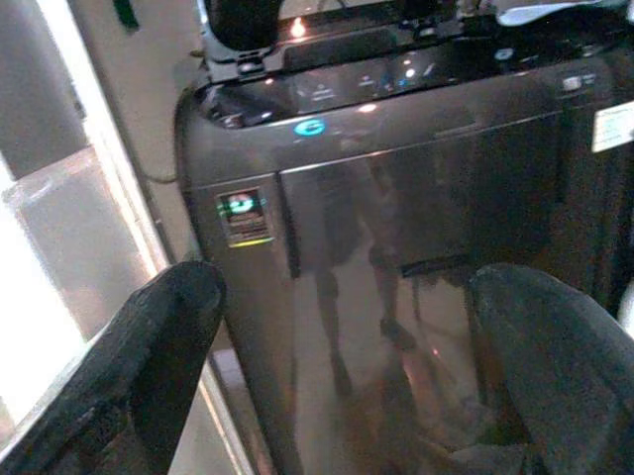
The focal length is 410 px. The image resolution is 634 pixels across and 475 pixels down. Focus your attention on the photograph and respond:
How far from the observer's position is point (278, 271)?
0.44 meters

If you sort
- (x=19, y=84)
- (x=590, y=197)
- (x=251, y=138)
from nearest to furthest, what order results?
(x=19, y=84) → (x=251, y=138) → (x=590, y=197)

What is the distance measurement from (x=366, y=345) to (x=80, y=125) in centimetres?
38.2

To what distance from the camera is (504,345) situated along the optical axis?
87 millimetres

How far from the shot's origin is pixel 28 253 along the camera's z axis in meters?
0.26

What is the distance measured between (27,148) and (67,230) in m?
0.06

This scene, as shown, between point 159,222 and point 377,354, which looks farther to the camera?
point 377,354

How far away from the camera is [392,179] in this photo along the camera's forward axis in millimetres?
416

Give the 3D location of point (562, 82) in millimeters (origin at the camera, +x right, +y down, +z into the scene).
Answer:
(255, -165, 427)

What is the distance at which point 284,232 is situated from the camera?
1.379ft

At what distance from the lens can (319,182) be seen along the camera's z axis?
40.4cm

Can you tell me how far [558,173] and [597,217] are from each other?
100mm

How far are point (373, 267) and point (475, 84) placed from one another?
216mm

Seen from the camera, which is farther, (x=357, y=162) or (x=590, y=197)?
(x=590, y=197)

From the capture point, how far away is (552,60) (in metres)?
0.44

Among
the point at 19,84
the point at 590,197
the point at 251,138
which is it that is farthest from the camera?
the point at 590,197

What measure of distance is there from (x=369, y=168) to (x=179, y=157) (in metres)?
0.19

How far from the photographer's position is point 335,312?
1.544 ft

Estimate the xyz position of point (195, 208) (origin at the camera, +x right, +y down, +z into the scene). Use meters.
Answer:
(-0.125, -0.030, 0.404)

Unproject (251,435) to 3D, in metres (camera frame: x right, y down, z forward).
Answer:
(-0.094, 0.265, 0.541)

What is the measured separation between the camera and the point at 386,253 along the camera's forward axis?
449 millimetres

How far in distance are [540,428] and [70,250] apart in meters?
0.32

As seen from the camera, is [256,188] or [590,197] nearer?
[256,188]
